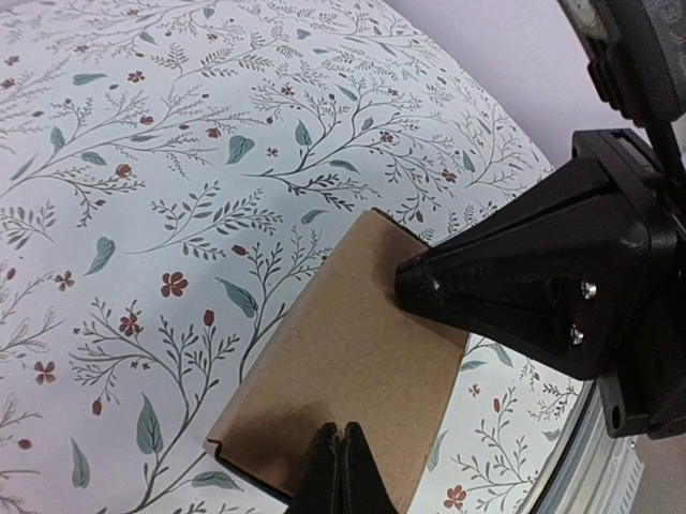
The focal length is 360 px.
Measured in 3D, the distance from pixel (289, 210) to pixel (443, 302) is 0.163 m.
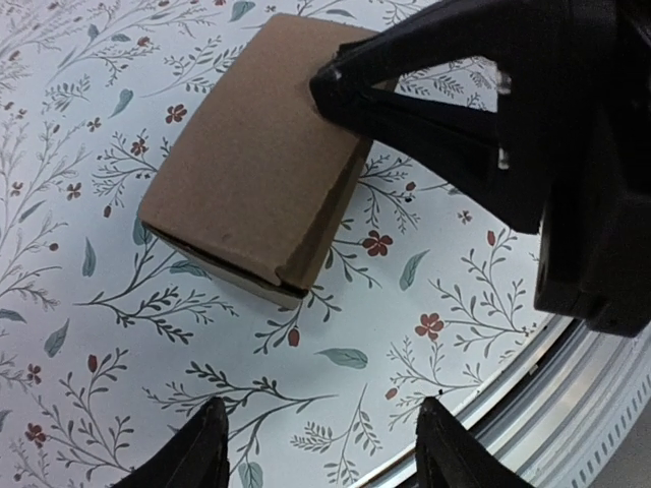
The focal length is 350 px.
Measured in 3D, the distance from pixel (368, 361) to pixel (492, 228) is 0.130 m.
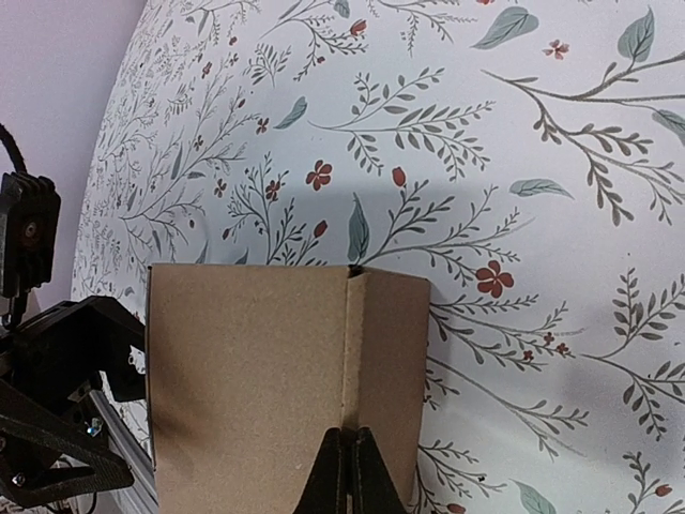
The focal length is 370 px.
Measured in 3D, the distance from pixel (297, 40) to pixel (369, 397) is 0.225 m.
